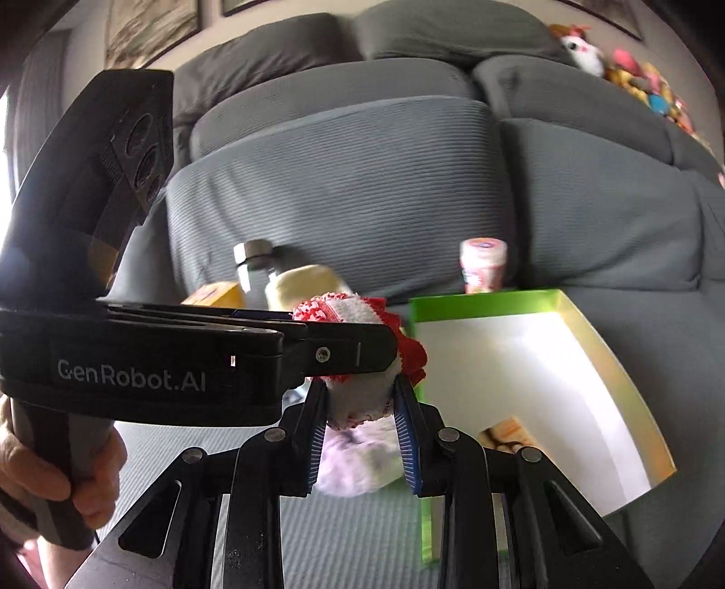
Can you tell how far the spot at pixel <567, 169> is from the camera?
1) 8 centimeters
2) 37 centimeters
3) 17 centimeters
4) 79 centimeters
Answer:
2) 37 centimeters
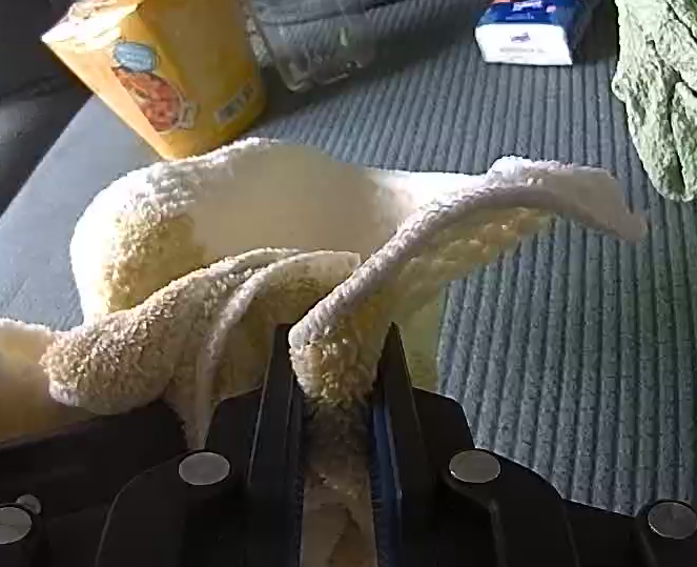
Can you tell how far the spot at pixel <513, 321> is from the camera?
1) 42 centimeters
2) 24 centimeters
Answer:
2) 24 centimeters
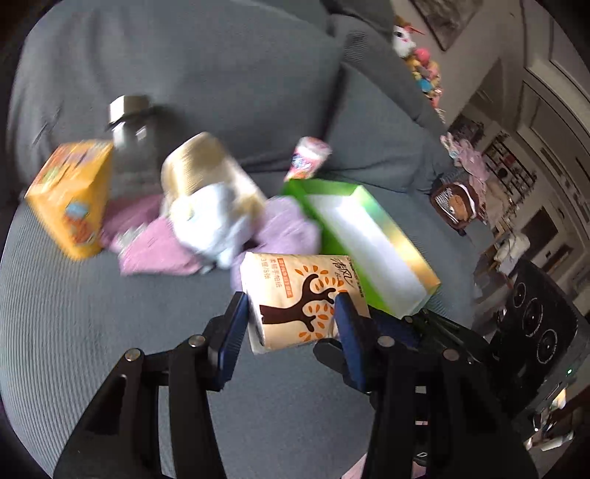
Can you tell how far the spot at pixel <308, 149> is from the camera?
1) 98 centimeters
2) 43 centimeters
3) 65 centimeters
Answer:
2) 43 centimeters
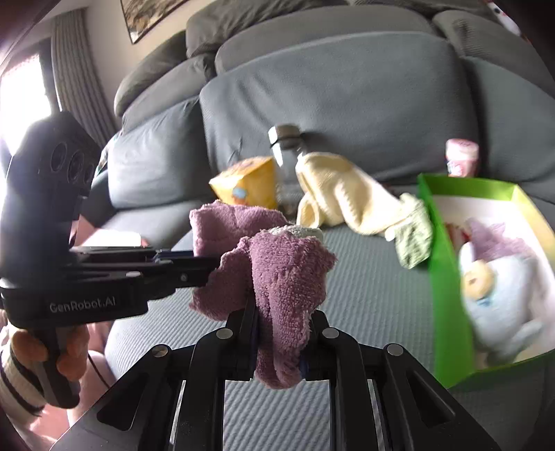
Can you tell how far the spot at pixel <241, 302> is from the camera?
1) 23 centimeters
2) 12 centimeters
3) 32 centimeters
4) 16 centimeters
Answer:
2) 12 centimeters
